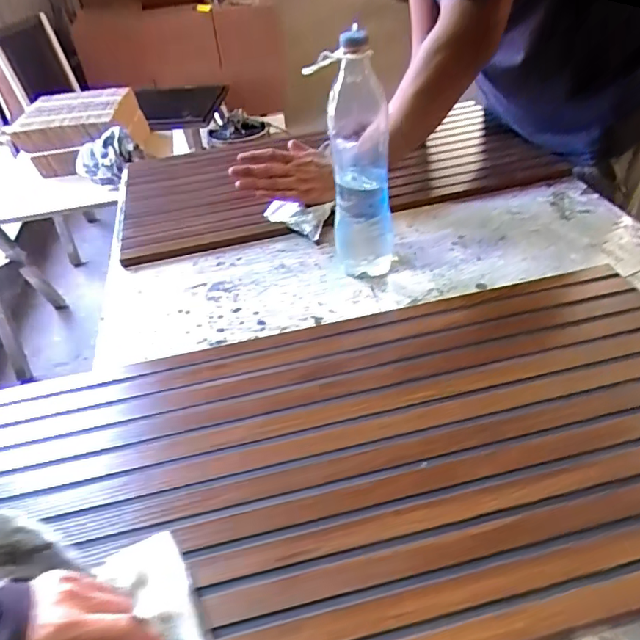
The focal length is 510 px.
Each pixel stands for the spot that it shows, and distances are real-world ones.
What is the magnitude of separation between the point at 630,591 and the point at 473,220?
590 mm

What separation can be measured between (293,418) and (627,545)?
306mm

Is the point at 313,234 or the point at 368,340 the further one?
the point at 313,234

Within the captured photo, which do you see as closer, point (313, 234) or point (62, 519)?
point (62, 519)

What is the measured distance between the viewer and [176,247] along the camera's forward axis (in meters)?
0.810

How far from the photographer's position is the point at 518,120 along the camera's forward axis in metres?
1.001

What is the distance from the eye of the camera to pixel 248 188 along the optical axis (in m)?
0.848

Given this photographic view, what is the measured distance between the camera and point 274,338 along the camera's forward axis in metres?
0.630

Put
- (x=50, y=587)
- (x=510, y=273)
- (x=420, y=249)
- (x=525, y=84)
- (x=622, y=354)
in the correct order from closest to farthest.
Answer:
(x=50, y=587) → (x=622, y=354) → (x=510, y=273) → (x=420, y=249) → (x=525, y=84)

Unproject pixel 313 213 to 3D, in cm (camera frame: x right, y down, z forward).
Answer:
(-1.0, -17.8, 85.1)

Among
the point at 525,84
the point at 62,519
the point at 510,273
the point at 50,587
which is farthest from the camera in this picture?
the point at 525,84

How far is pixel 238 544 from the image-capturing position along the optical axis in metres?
0.430

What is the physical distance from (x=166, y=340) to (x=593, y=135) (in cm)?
87.8

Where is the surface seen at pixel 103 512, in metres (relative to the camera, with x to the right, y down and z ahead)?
(-0.195, 0.174, 0.461)

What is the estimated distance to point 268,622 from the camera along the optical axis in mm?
380

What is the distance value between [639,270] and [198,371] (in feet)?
1.987

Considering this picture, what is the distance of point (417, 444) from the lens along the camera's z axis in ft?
1.608

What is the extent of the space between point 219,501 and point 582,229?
0.672 meters

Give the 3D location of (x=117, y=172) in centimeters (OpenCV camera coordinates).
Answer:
(-59.1, -43.2, 149.2)

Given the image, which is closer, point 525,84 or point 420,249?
point 420,249

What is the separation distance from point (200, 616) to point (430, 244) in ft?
1.935

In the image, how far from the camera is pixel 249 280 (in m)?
0.745

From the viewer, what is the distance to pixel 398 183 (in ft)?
2.985
